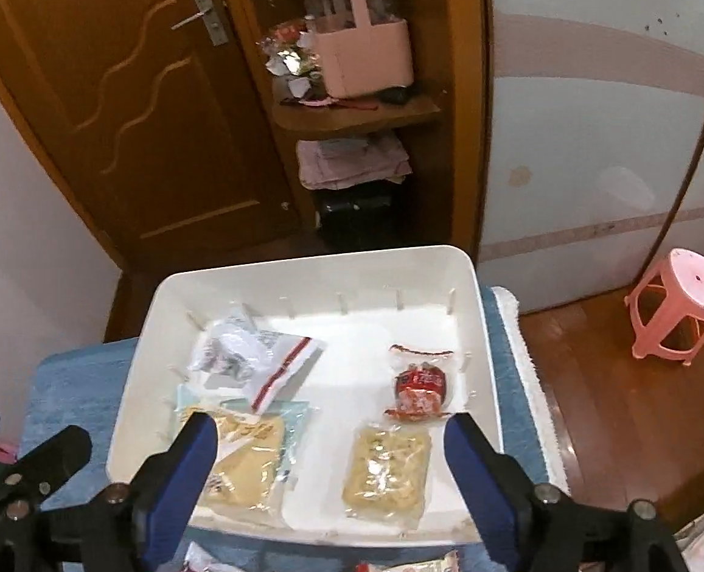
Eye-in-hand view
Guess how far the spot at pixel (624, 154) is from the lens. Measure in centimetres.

65.5 cm

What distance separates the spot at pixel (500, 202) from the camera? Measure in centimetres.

73.0 cm

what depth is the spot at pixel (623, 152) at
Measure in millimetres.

650 mm

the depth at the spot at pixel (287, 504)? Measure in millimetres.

280 mm

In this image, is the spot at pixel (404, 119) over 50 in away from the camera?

no

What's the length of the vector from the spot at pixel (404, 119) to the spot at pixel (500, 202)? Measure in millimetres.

274 mm

